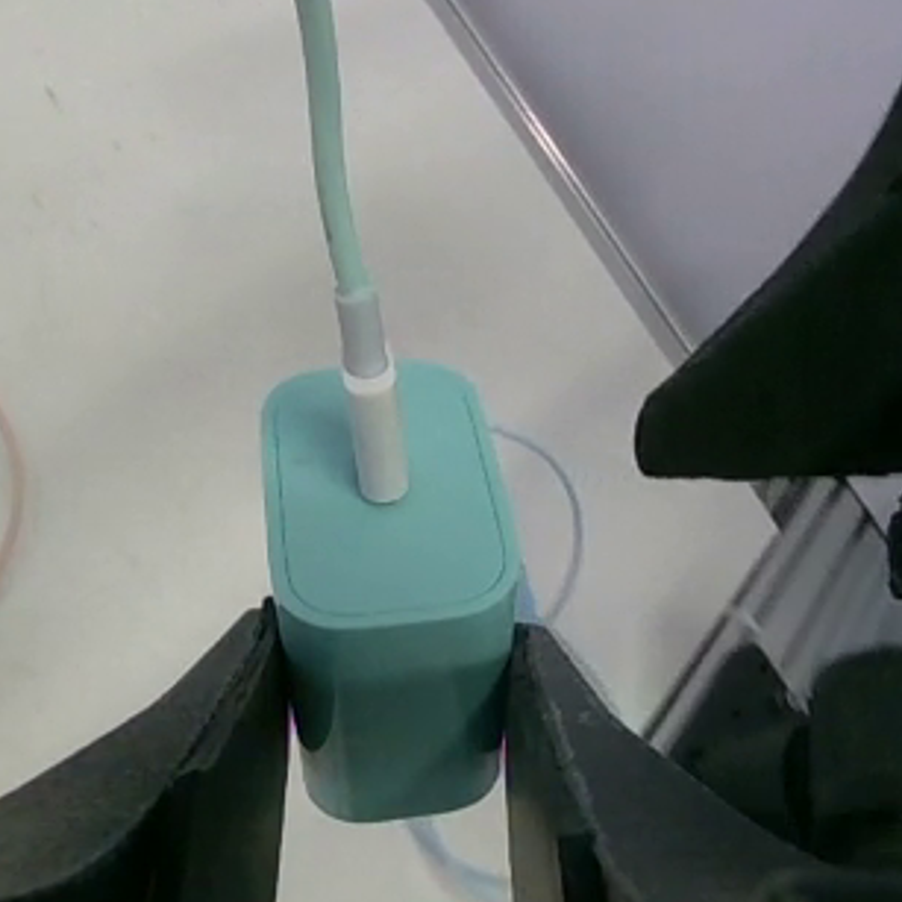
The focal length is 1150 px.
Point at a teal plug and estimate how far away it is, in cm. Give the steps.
Location: (392, 594)
Edges: (277, 604), (520, 577)
Size in the image = √((520 − 277)² + (604 − 577)²) = 244 px
True size ≈ 2.7 cm
Distance = focal length × true size / size in the image = 1150 × 2.7 / 244 = 12.7 cm
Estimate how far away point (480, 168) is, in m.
0.62
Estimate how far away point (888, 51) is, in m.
0.60
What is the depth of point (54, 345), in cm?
41.5
